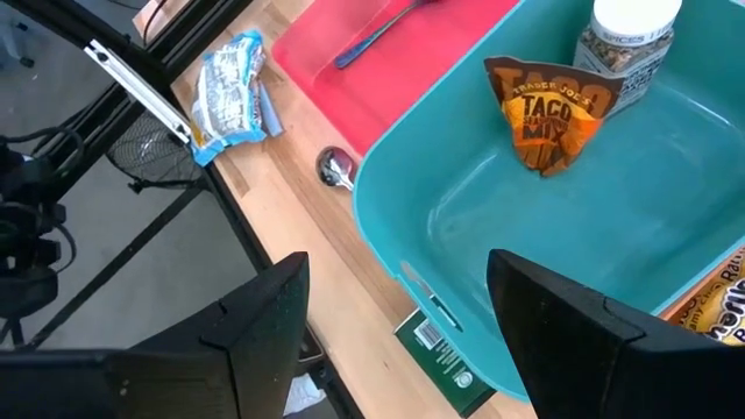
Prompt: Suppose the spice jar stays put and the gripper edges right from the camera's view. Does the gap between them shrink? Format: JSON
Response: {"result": "yes"}

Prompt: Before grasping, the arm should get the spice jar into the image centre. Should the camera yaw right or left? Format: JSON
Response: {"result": "right"}

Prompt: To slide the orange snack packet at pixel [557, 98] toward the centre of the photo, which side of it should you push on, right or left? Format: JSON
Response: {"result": "right"}

